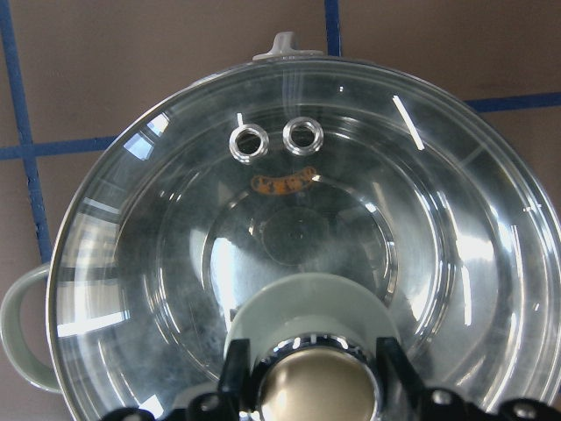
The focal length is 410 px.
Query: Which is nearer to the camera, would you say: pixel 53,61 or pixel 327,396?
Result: pixel 327,396
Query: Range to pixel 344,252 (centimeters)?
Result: 28.3 centimetres
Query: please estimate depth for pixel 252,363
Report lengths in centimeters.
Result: 14.2 centimetres
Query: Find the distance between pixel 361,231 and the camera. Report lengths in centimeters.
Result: 28.0 centimetres
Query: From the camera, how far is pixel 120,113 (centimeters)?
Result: 30.6 centimetres
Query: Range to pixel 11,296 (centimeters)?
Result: 20.7 centimetres
